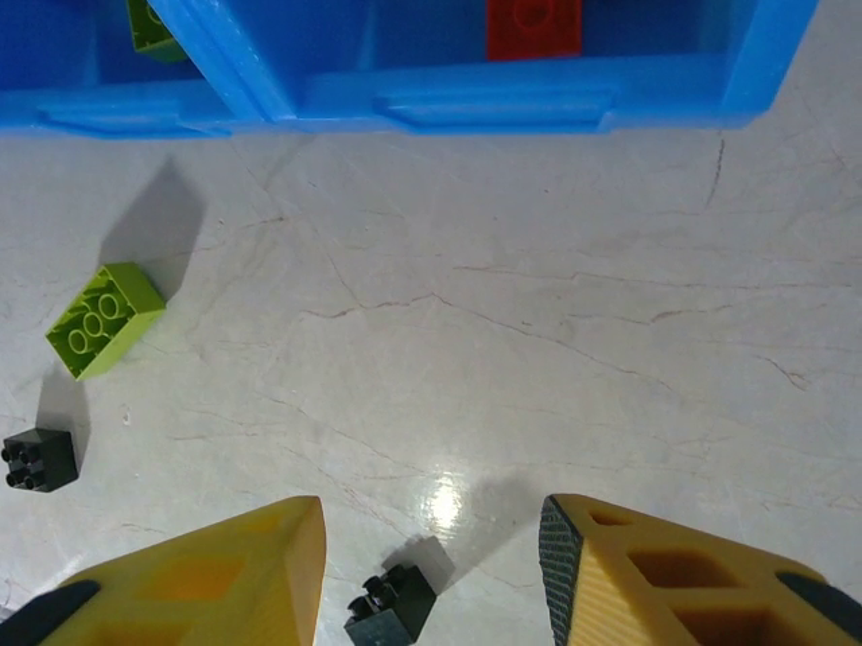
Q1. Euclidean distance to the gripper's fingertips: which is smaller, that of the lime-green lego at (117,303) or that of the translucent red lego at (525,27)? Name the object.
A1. translucent red lego

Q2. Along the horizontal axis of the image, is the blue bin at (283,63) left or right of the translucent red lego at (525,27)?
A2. left

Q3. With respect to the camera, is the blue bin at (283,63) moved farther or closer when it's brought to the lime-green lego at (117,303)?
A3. farther

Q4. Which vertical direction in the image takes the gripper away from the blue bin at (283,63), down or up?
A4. down

